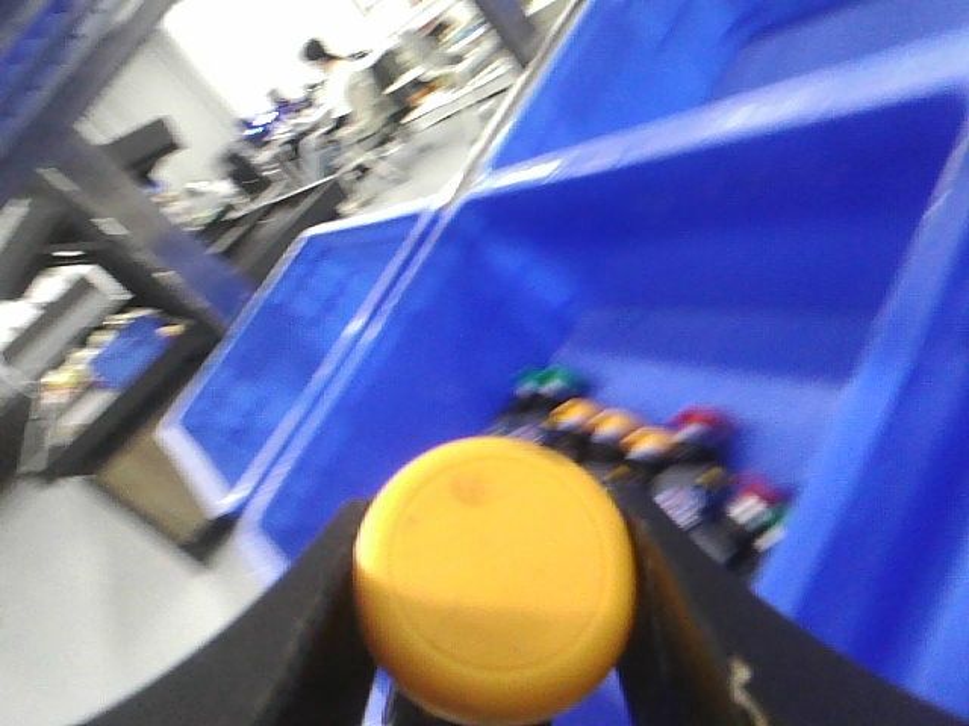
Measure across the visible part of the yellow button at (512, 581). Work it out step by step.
Physical size: about 3.5 cm
Edges: (355, 581), (635, 581)
Size in the image = 635 - 355 = 280 px
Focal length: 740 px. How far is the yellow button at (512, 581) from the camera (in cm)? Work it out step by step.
Distance from the camera = focal length * physical size / size in the image = 740 * 3.5 / 280 = 9.2 cm
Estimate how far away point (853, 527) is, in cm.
22.2
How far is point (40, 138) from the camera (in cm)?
86.8
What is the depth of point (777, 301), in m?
0.487
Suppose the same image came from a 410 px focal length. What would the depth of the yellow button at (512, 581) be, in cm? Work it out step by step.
Distance from the camera = focal length * physical size / size in the image = 410 * 3.5 / 280 = 5.1 cm
